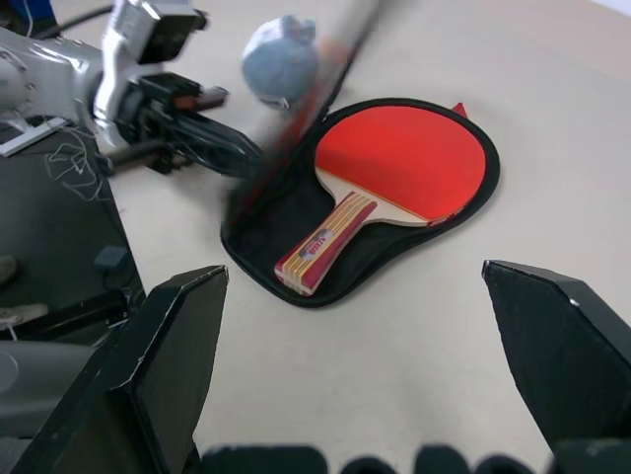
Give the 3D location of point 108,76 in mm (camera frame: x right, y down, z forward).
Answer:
(-140, -111, 265)

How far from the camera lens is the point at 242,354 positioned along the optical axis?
0.818 ft

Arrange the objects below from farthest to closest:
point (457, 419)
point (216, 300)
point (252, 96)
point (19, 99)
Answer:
point (252, 96), point (19, 99), point (457, 419), point (216, 300)

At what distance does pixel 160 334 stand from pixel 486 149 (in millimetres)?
374

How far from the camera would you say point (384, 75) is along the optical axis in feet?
1.48

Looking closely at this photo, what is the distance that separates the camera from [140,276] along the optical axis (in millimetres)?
283

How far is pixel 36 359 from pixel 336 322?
1.117ft

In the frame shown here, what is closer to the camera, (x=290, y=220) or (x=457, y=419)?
(x=457, y=419)

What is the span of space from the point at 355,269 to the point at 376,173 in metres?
0.11

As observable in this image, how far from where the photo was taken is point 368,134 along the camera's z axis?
37.8 cm

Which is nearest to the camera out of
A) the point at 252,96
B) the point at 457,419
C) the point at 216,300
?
the point at 216,300

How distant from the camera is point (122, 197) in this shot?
33.2 cm

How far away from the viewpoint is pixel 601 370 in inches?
2.46

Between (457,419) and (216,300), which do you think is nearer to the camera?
(216,300)

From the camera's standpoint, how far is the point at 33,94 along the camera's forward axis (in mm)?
304

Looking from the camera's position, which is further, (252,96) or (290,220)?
(252,96)

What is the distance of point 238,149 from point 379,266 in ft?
0.42

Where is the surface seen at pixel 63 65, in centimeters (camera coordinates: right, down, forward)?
(-18.7, -12.9, 28.7)

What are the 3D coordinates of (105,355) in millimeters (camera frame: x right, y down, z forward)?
(-33, 19, 61)

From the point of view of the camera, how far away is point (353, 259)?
0.937 ft

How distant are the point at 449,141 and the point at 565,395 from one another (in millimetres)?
339

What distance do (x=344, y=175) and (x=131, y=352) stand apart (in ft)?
0.97

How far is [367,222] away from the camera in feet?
1.01
